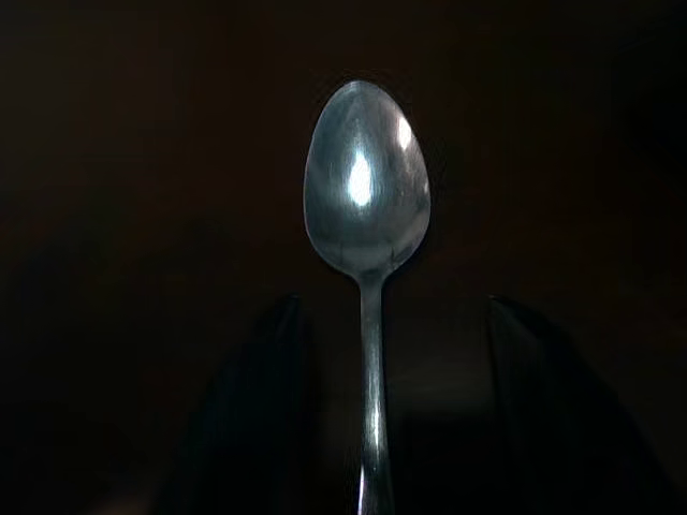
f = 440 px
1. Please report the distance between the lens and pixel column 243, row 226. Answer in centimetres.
Pixel column 243, row 226 sits about 12.3 cm away.
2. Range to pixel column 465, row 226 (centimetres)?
Somewhere near 12.4 cm.
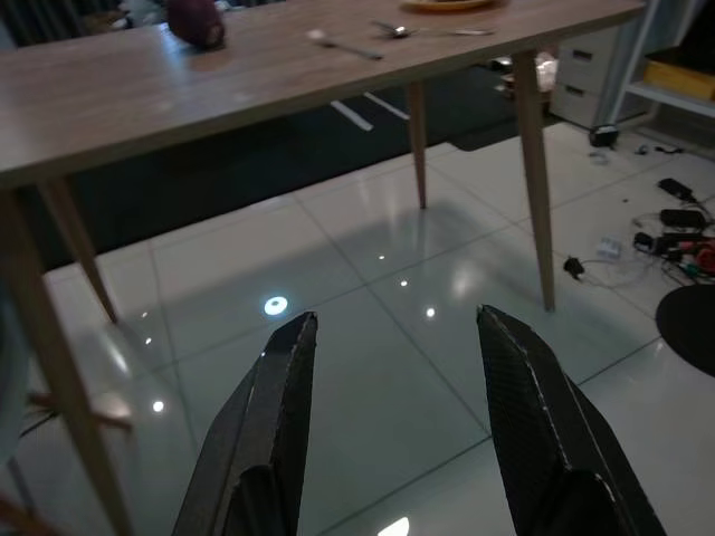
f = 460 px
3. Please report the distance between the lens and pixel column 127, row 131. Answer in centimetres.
Pixel column 127, row 131 sits about 47.1 cm away.
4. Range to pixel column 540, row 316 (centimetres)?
Somewhere near 112.3 cm.
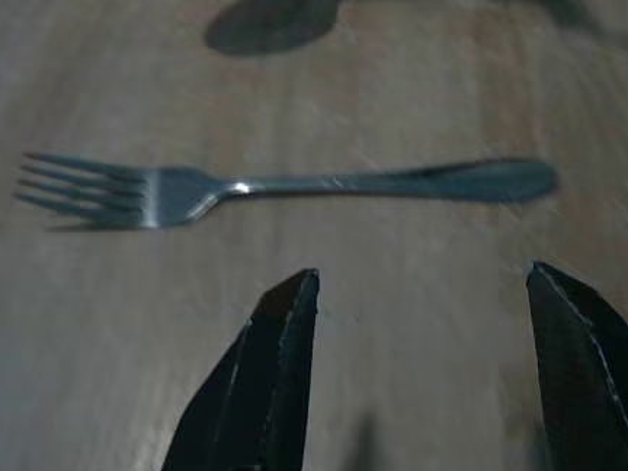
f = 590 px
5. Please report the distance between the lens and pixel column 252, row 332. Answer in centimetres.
Pixel column 252, row 332 sits about 8.6 cm away.
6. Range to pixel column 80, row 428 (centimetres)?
Somewhere near 17.5 cm.
